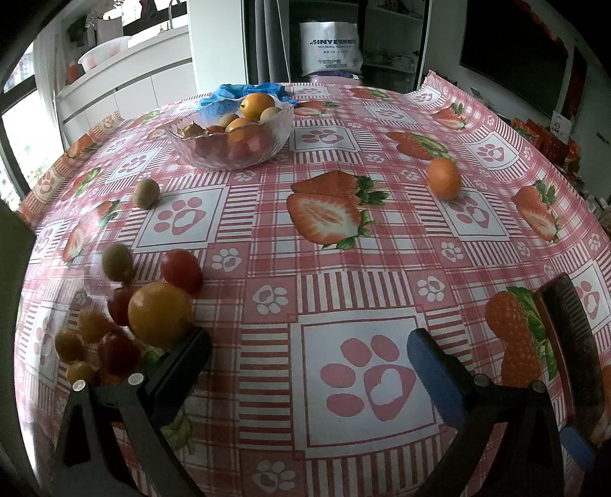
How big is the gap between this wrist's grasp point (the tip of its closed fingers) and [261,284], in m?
0.035

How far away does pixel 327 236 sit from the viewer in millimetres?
153

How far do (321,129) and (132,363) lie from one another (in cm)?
29.3

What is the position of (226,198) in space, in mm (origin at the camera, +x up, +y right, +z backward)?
(51, -66, -178)

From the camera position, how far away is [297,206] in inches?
6.73

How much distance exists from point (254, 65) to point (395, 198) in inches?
45.36

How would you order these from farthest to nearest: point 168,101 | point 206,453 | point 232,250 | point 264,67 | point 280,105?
point 168,101 → point 264,67 → point 280,105 → point 232,250 → point 206,453

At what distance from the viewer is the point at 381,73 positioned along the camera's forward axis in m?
1.152

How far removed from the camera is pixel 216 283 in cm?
13.3

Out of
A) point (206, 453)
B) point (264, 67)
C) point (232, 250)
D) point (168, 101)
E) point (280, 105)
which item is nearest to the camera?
point (206, 453)

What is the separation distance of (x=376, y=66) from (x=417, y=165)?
152.3 cm

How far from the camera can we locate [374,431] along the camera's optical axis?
0.085 meters

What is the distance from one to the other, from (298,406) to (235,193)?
160 mm

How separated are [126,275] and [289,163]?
0.170m

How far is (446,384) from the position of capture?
0.066 metres

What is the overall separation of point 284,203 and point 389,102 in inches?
14.66

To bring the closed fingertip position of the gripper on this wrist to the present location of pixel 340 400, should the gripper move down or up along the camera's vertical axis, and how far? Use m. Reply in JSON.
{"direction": "down", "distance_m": 0.029}

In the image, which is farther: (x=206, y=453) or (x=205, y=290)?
(x=205, y=290)

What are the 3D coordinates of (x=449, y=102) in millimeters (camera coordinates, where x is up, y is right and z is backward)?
(312, 277, -323)

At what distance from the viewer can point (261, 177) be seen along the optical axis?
19.4 cm

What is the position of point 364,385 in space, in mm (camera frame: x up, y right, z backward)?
(-59, 26, -98)

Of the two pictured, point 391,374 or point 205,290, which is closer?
point 391,374

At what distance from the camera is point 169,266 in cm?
11.7

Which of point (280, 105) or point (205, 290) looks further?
point (280, 105)

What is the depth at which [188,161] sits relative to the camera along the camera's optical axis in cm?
18.5

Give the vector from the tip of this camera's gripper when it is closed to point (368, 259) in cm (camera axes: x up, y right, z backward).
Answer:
(3.6, 3.7, -1.1)

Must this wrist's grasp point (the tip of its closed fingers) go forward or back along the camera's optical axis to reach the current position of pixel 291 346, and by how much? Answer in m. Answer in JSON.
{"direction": "back", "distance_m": 0.019}
